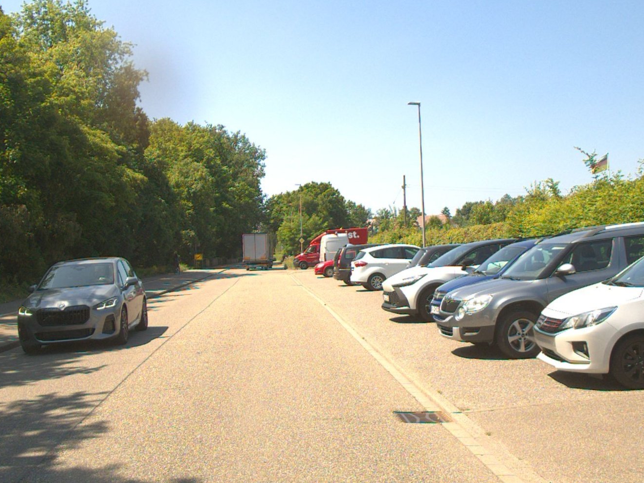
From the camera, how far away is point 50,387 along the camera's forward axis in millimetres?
9561

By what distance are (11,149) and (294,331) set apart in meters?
21.3

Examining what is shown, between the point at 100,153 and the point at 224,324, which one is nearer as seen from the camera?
the point at 224,324

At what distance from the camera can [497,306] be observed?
36.1 ft

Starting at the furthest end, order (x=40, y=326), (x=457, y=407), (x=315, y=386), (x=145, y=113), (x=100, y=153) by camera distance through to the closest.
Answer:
(x=145, y=113) > (x=100, y=153) > (x=40, y=326) > (x=315, y=386) > (x=457, y=407)

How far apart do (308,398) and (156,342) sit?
602 cm

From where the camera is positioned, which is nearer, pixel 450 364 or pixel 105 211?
pixel 450 364

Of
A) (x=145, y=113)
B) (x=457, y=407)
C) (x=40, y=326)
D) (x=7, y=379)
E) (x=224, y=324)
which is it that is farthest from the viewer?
(x=145, y=113)

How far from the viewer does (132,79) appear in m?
62.1

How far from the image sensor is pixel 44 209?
35000 millimetres

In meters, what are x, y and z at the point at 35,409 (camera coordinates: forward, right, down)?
(8.05, -2.96, 1.66)

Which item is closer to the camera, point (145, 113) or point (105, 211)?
point (105, 211)

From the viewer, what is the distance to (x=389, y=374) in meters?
10.3

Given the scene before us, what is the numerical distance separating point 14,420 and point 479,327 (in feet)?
21.1

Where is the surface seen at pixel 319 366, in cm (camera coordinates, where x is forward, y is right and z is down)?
(1086, -3, 165)

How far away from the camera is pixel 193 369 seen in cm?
1061

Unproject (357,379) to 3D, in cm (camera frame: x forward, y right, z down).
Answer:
(993, 44, 165)

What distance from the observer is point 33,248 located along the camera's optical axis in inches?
1462

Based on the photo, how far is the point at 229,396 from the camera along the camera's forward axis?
336 inches

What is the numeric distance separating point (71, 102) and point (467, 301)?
32589 mm

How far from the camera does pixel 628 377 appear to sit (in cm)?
842

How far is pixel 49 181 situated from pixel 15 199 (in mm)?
2915

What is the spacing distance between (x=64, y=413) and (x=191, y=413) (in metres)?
1.26
